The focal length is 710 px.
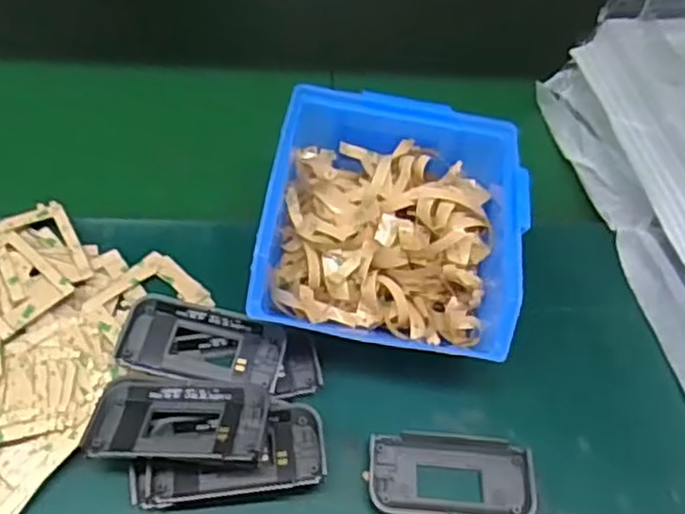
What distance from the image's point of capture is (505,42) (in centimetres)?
85.5

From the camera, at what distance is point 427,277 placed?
0.364m

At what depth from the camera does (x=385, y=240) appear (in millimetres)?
365

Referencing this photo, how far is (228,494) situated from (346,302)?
107 mm

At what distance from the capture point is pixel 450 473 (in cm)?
33.0

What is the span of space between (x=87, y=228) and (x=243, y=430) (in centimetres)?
15.2

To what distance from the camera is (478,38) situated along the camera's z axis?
86.2cm

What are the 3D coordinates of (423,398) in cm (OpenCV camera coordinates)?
(4.0, 7.0, 35.1)

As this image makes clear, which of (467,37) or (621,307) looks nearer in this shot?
(621,307)

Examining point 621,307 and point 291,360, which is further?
point 621,307

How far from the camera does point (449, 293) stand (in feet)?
1.202

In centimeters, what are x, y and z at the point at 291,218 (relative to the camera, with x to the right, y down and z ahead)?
(-2.6, -1.9, 36.1)

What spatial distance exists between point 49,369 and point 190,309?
6.8 centimetres

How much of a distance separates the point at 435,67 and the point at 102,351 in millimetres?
658

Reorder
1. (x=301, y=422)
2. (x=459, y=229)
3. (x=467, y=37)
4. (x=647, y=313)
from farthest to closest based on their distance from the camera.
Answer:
(x=467, y=37), (x=647, y=313), (x=459, y=229), (x=301, y=422)

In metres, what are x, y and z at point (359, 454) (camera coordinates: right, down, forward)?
(0.008, 0.092, 0.333)

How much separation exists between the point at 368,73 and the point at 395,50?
1.74 inches

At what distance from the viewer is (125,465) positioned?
1.006 ft

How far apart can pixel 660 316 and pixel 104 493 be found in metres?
0.299

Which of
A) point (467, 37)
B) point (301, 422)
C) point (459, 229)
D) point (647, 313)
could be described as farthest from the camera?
point (467, 37)

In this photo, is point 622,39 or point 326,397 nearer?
point 326,397

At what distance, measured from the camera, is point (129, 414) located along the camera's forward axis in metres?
0.310

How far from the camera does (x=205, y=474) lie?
307 millimetres
